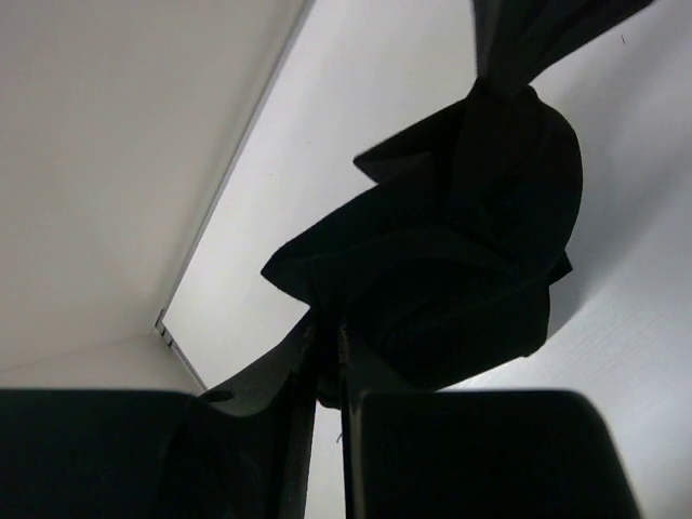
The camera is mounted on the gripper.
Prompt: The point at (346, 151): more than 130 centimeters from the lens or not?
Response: No

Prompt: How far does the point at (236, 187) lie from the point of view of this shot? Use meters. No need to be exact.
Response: 0.68 meters

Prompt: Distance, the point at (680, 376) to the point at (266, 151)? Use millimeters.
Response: 564 millimeters

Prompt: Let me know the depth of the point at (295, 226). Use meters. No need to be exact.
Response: 0.62 meters

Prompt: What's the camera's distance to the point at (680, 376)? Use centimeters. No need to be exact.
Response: 38 centimeters

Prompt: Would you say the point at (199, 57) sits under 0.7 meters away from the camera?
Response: Yes

